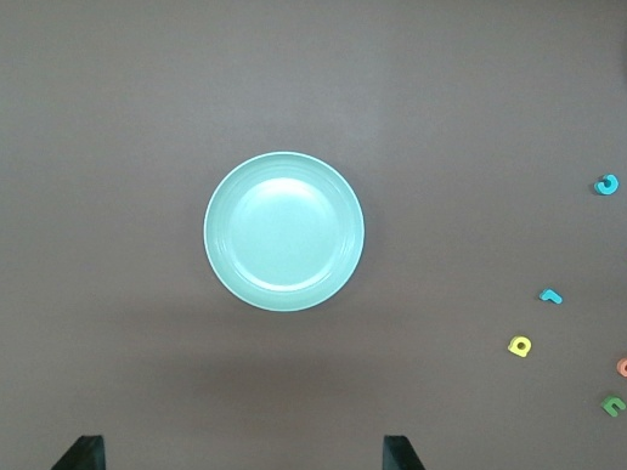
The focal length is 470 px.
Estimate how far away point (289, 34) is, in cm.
57.1
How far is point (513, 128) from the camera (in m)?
0.586
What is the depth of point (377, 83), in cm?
57.9
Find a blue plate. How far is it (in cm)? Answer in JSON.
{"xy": [283, 225], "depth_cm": 59.8}
